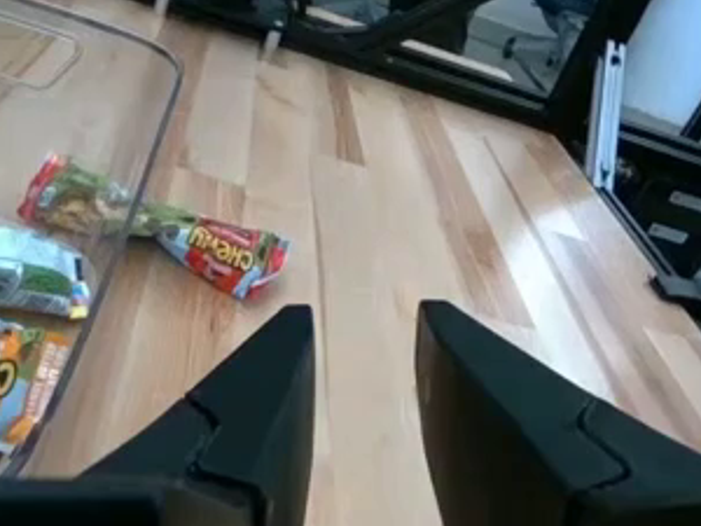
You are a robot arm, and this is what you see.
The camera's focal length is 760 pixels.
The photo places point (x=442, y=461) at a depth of 9.3 centimetres.
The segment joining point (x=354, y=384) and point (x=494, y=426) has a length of 28.8 centimetres.
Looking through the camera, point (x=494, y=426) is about 7.6 centimetres away.
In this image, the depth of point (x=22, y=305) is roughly 28.7 centimetres.
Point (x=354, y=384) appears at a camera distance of 36.1 centimetres.
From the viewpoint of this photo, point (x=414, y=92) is 76.2 centimetres away.
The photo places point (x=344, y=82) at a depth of 71.8 centimetres.
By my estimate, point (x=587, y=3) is 77.5 centimetres from the camera.
